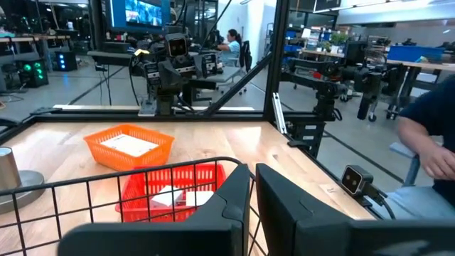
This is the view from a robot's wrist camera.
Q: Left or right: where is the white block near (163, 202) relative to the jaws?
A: Left
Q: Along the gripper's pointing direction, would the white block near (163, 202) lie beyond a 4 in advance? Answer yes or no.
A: Yes
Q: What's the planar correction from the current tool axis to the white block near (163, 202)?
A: 4.4 in left; 6.5 in down
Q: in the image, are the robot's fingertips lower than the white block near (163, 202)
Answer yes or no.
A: No
